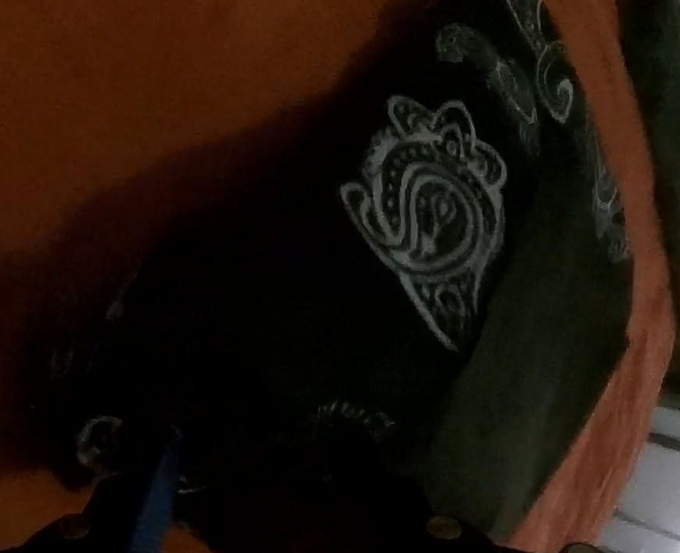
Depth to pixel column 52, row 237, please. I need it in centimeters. 9.3 cm.
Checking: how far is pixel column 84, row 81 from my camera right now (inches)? 3.6 in.
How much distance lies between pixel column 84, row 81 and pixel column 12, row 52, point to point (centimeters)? 1.9 cm.
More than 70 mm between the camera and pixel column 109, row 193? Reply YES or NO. YES.
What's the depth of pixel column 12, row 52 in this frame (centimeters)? 7.9 cm.
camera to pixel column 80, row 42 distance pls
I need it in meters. 0.089 m.
